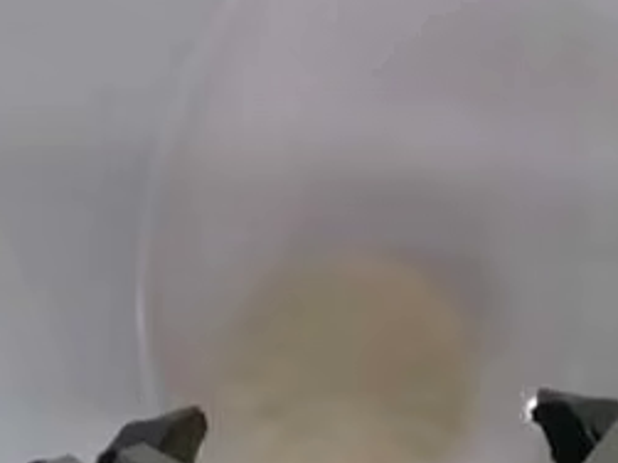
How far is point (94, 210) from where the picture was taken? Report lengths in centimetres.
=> 29cm
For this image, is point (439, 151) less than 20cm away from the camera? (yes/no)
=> no
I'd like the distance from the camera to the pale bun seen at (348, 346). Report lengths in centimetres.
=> 28cm
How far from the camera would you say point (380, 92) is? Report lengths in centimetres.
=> 28cm
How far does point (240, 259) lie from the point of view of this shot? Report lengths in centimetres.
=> 28cm
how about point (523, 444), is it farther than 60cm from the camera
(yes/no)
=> no
